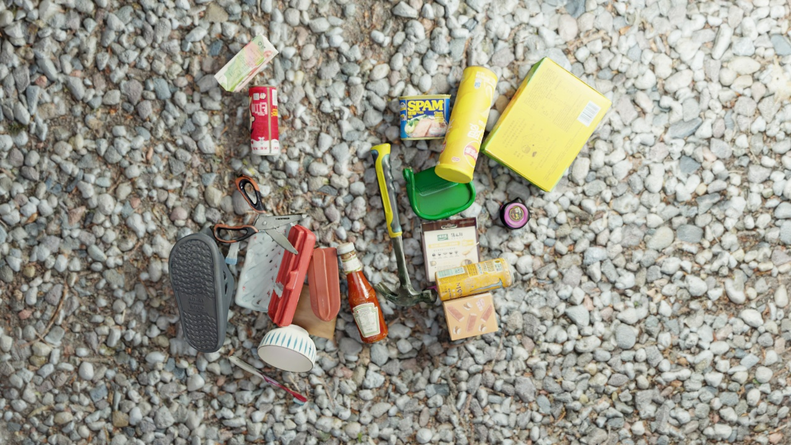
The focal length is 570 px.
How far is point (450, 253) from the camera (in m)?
1.107
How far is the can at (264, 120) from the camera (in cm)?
110.2
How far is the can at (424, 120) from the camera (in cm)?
110.1
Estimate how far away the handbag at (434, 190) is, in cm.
111.2
